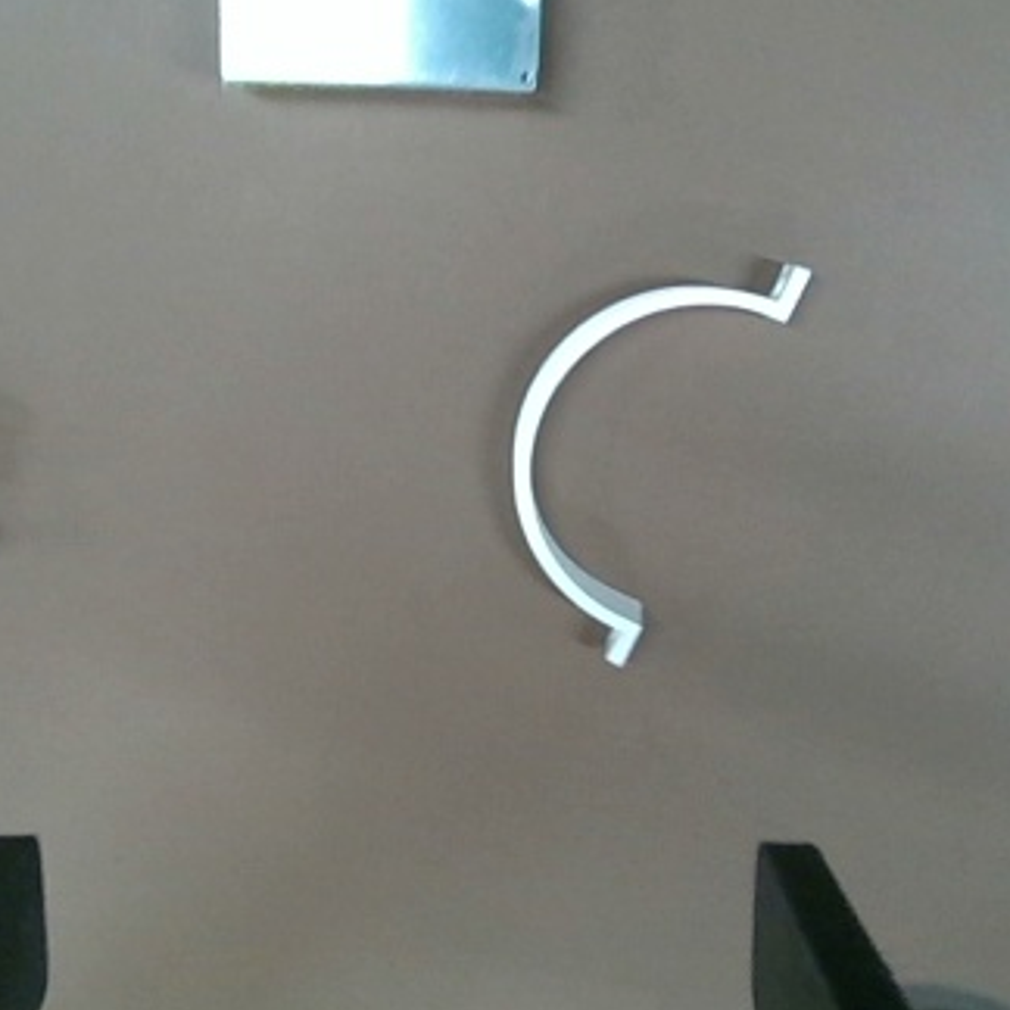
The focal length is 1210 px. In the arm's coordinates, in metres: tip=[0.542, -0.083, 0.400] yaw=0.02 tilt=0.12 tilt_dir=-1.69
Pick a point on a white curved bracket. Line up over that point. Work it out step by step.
White curved bracket: at (584, 590)
Spot straight below the gripper: (465, 407)
Gap right in the picture ≈ 0.054 m
Gap up in the picture ≈ -0.084 m
Picture right, in the arm's axes = (cos(yaw), sin(yaw)) = (cos(0.02), sin(0.02)) = (1.000, 0.020)
Picture up, in the arm's axes = (-sin(yaw), cos(yaw)) = (-0.020, 1.000)
Move = gap right * picture right + gap up * picture up = 0.054 * (1.000, 0.020) + (-0.084) * (-0.020, 1.000) = (0.056, -0.083) m
Goal = tip + move = (0.542, -0.083) + (0.056, -0.083) = (0.598, -0.166) m
Length of the move = sqrt(0.056^2 + (-0.083)^2) = 0.100 m
Lined up before moving (within 0.02 m)? 0.100 >= 0.02, so no
